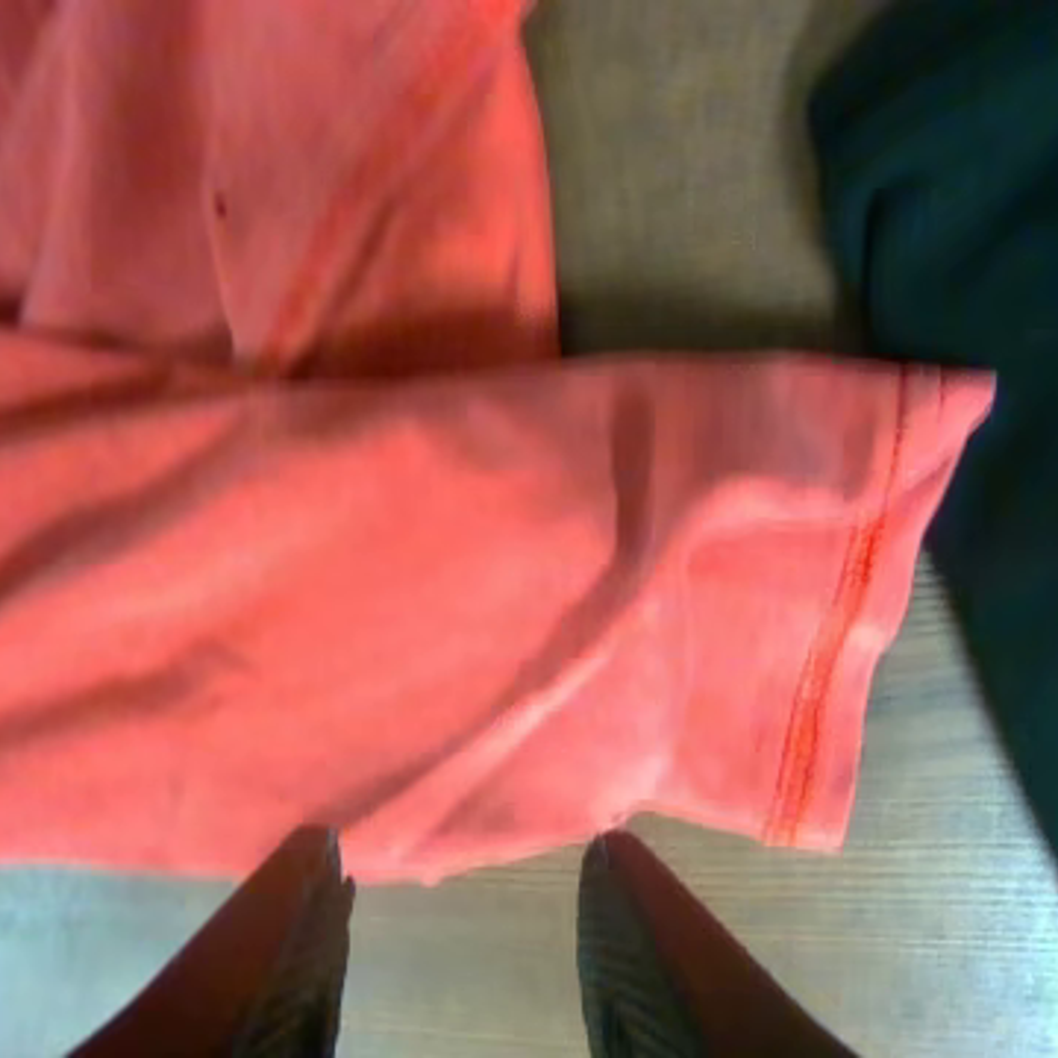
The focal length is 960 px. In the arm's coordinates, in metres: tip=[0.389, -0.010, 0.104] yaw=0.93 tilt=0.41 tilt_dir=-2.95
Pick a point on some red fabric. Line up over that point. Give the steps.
Red fabric: pixel (7, 589)
Spot straight below the gripper: (612, 637)
Offset right in the image ≈ -0.143 m
Offset up in the image ≈ -0.001 m
Image right, in the arm's axes = (cos(yaw), sin(yaw)) = (cos(0.93), sin(0.93)) = (0.598, 0.802)
Image up, in the arm's axes = (-sin(yaw), cos(yaw)) = (-0.802, 0.598)
Move = offset right * image right + offset up * image up = -0.143 * (0.598, 0.802) + (-0.001) * (-0.802, 0.598) = (-0.085, -0.115) m
New position = tip + move = (0.389, -0.010) + (-0.085, -0.115) = (0.304, -0.125) m
Distance to move = sqrt((-0.085)^2 + (-0.115)^2) = 0.143 m
Lined up before moving (within 0.02 m)? 0.143 >= 0.02, so no
